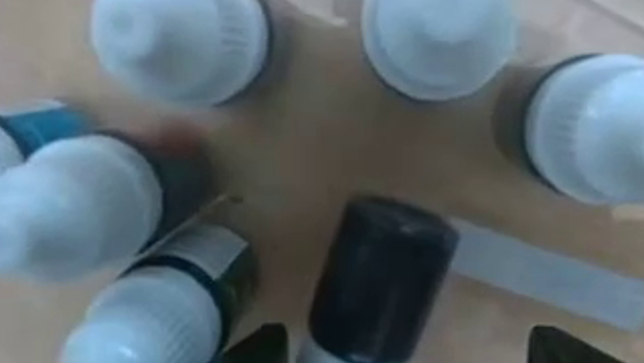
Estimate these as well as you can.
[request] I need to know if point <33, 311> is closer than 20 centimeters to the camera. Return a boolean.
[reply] True
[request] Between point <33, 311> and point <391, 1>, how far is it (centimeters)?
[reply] approx 9.6 centimeters
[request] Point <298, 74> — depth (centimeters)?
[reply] Its depth is about 11.3 centimeters.
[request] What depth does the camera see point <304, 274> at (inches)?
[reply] I'd say 4.7 inches.
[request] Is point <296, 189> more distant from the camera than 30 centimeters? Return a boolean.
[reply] False
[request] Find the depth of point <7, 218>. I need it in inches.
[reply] Its depth is about 3.0 inches.
